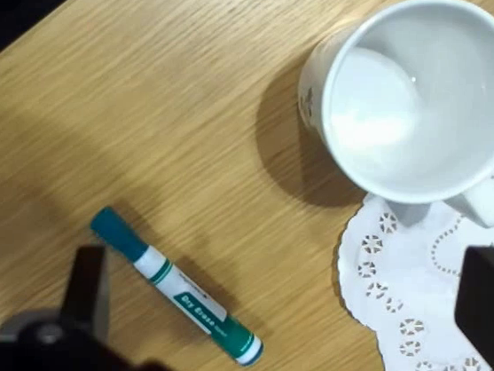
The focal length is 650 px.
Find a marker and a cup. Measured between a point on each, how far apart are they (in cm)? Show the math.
Marker: pixel (239, 342), depth ≈ 39.4 cm
Cup: pixel (412, 80), depth ≈ 37.4 cm
Offset across the image ≈ 18.3 cm
Depth offset = 39.4 − 37.4 = 2.0 cm
Total distance = √(offset across the image² + depth offset²) = √(18.3² + 2.0²) = 18.4 cm
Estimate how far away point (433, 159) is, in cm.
33.5
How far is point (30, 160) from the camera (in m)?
0.380
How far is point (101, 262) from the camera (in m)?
0.146
